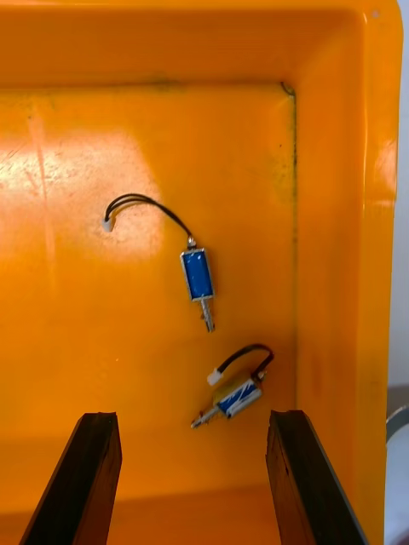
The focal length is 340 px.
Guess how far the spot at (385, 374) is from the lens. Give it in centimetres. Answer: About 15.8cm
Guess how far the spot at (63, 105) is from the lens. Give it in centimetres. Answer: About 19.2cm
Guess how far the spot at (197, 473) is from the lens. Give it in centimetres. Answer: About 23.0cm
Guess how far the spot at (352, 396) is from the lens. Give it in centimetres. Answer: About 16.1cm
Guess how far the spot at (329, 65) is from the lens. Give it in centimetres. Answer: About 16.4cm
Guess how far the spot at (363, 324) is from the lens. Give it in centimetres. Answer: About 15.4cm
